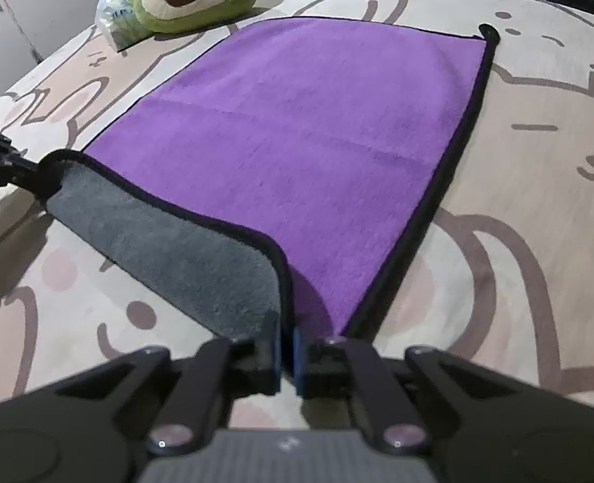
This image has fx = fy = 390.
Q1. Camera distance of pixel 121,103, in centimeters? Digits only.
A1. 37.9

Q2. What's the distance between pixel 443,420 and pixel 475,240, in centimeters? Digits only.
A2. 14.7

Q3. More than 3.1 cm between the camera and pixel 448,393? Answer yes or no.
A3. Yes.

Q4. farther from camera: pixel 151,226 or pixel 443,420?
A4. pixel 151,226

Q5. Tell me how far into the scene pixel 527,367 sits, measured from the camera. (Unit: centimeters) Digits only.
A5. 14.7

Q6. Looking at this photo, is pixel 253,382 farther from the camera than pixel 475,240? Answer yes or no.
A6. No.

